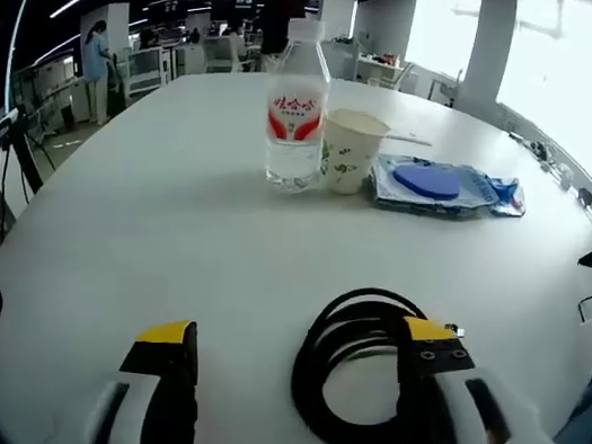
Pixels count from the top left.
**Estimate how far from the lens the paper cup seen at (350, 150) is.**
Around 219 millimetres

**white table visible?**
Yes

**Kindly provide the distance between the flat plastic packet seen at (439, 187) and point (412, 209).**
Around 63 millimetres

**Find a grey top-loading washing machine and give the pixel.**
Grey top-loading washing machine not found

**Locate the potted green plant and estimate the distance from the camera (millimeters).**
Not in the image

